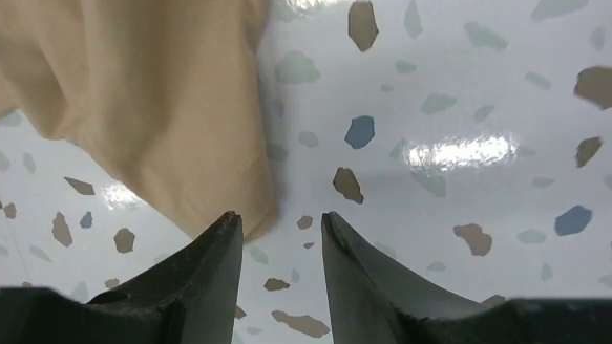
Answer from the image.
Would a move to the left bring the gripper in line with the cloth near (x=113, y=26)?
yes

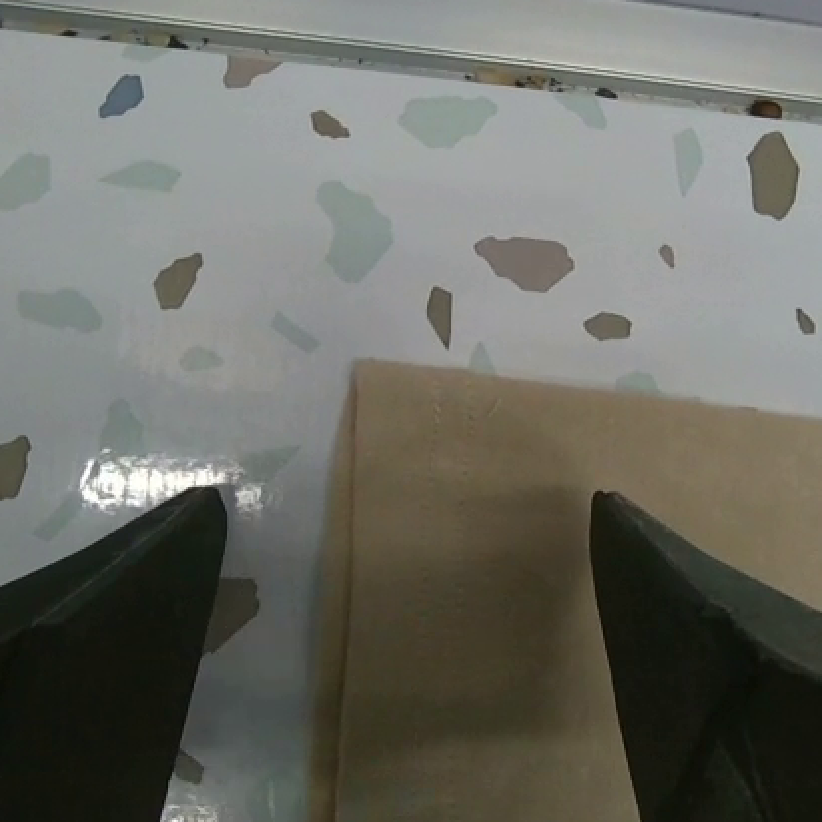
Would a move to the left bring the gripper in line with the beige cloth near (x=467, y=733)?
no

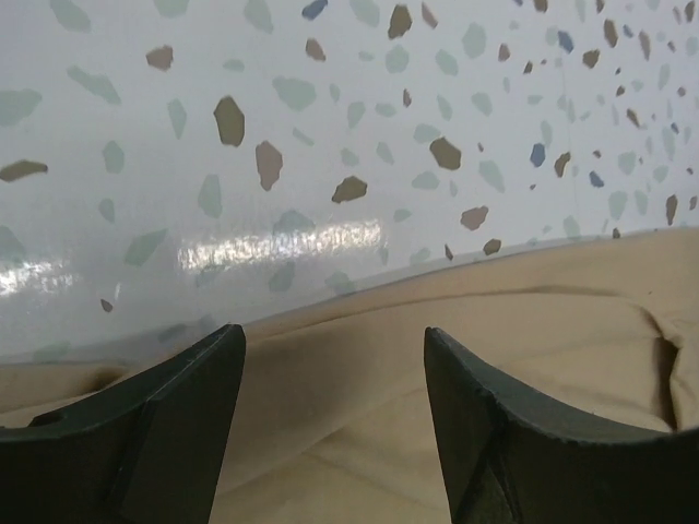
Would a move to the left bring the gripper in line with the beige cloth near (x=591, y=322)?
no

